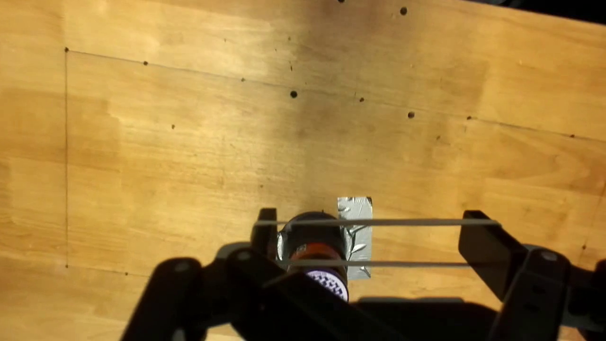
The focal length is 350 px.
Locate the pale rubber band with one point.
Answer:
(402, 222)

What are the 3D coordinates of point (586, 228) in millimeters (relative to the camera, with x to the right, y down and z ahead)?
(408, 81, 502)

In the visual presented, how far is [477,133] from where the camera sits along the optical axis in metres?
0.47

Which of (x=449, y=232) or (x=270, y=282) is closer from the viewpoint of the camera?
(x=270, y=282)

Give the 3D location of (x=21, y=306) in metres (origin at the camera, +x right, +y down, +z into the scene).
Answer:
(-0.427, 0.202, 0.525)

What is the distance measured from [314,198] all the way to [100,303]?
35.9 cm

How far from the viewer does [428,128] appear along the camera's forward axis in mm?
471

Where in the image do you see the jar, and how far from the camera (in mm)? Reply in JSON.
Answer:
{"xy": [316, 251], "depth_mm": 403}

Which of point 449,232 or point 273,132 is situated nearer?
point 273,132

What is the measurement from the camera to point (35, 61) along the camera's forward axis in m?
0.45

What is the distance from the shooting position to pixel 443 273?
0.52 m

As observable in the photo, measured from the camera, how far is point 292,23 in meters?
0.44

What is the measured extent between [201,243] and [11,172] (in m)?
0.28

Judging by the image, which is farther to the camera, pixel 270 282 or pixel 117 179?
pixel 117 179

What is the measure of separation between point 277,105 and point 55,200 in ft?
1.12

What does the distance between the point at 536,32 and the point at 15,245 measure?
77.5 cm

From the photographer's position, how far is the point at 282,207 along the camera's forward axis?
494 mm

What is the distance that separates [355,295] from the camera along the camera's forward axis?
1.716ft

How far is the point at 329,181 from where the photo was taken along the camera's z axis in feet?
1.60
